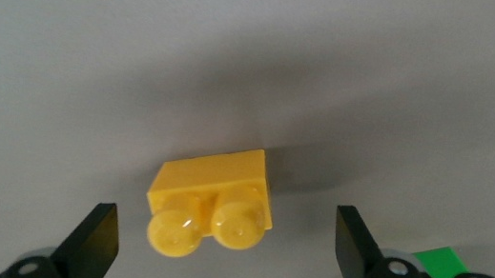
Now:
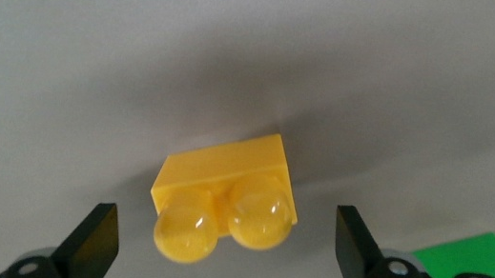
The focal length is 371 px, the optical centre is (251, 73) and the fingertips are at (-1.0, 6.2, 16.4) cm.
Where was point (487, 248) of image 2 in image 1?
[449, 260]
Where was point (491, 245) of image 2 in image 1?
[450, 258]
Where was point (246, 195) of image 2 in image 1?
[228, 203]
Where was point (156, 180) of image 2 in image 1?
[153, 185]
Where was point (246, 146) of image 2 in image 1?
[233, 158]
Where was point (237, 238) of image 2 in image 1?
[217, 239]
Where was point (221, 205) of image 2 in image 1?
[207, 209]
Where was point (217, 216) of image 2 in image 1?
[203, 219]
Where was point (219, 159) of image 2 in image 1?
[208, 169]
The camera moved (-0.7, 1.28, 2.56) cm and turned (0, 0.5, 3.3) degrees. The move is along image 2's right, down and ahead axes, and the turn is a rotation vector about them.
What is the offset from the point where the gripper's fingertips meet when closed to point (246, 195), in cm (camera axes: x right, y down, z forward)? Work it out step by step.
Match in image 1: (228, 203)
Lens distortion: small
With the camera's turn undone = (228, 203) rotated by (0, -0.5, -3.3) degrees = (232, 204)
Shift in x = 232 − 246 = -14 px
Pixels from centre = 232 − 251 = -19 px
Depth = (focal length × move right − pixels from centre × move ahead) / shift = (371 × (-0.7) − (-19) × 2.56) / (-14) = (-259.7 − (-48.64)) / (-14) = -211.06 / (-14) = 15.1 cm
Right of the camera = (x − centre x) × depth / focal length = (246 − 251) × 15.1 / 371 = -0.2 cm
Down from the camera = (y − centre y) × depth / focal length = (195 − 73) × 15.1 / 371 = 5.0 cm
From the fingertips = (right, down, depth) − fingertips = (-0.2, 5.0, 15.1) − (-1.0, 6.2, 16.4) = (0.8, -1.2, -1.3) cm
If I closed now, would that point be between the fingertips? maybe
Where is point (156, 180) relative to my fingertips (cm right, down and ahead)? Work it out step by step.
Match in image 1: (153, 185)
Lens distortion: small
With the camera's turn undone = (153, 185) rotated by (0, -0.5, -3.3) degrees = (156, 191)
Shift in y = 191 − 180 = 11 px
Pixels from centre = 191 − 73 = 118 px
Depth = (focal length × move down − pixels from centre × move ahead) / shift = (371 × 1.28 − 118 × 2.56) / 11 = (474.88 − 302.08) / 11 = 172.8 / 11 = 15.7 cm
Right of the camera = (x − centre x) × depth / focal length = (156 − 251) × 15.7 / 371 = -4.0 cm
Down from the camera = (y − centre y) × depth / focal length = (180 − 73) × 15.7 / 371 = 4.5 cm
From the fingertips = (right, down, depth) − fingertips = (-4.0, 4.5, 15.7) − (-1.0, 6.2, 16.4) = (-3.0, -1.7, -0.7) cm
If I closed now, would that point be between the fingertips? maybe
